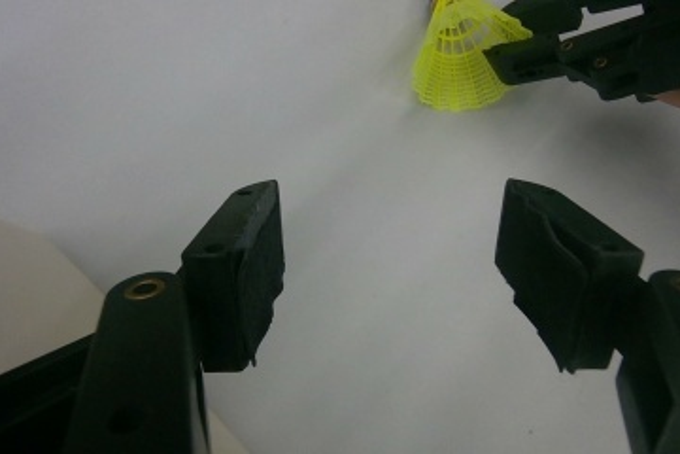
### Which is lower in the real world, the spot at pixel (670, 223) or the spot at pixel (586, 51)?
The spot at pixel (670, 223).

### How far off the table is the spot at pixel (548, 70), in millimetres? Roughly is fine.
47 millimetres.

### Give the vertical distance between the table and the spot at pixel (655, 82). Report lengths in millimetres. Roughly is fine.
89 millimetres.

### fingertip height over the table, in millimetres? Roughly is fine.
113 millimetres.

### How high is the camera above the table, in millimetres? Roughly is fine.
221 millimetres.

